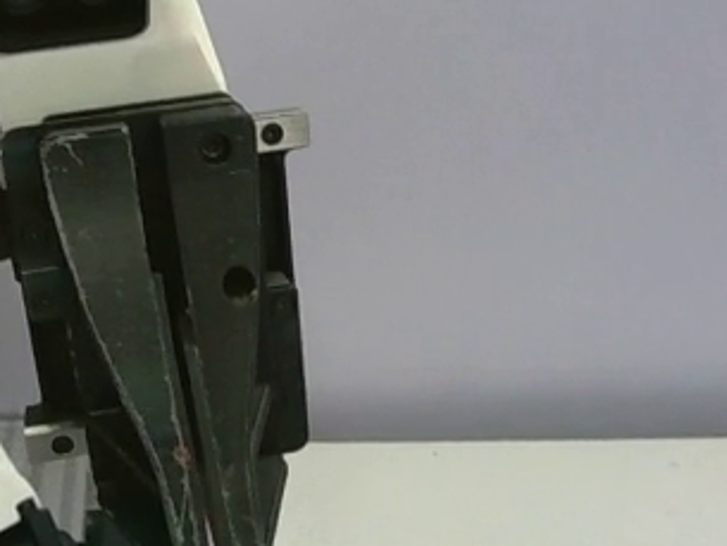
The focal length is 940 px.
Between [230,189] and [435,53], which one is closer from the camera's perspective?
[230,189]

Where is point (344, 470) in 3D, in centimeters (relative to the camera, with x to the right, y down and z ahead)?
(-1.8, 16.8, 81.4)

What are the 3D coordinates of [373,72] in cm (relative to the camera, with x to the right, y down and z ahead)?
(0.6, -15.4, 72.8)

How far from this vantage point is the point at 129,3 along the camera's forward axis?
20.4cm

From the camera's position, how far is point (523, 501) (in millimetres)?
803

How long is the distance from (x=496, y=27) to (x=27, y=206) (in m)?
0.577

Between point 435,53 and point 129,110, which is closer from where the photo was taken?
point 129,110

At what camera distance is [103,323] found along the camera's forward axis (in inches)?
7.68

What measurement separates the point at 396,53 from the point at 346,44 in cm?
4.0

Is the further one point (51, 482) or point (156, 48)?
point (51, 482)

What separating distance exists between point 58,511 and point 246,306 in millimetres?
577

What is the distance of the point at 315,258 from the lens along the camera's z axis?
801mm

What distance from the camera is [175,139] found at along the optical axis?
7.95 inches

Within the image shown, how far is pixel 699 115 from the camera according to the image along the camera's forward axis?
0.800 m

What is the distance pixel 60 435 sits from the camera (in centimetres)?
23.6

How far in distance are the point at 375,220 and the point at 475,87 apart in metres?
0.136

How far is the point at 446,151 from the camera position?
30.58 inches

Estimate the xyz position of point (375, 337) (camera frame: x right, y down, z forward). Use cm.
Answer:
(0.8, 5.7, 85.8)

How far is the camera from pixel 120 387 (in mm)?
194

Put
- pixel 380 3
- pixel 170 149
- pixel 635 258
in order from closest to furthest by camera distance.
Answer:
pixel 170 149
pixel 380 3
pixel 635 258

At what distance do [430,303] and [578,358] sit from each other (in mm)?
158

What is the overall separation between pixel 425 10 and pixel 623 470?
0.428 meters

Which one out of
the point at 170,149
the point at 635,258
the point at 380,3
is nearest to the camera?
the point at 170,149
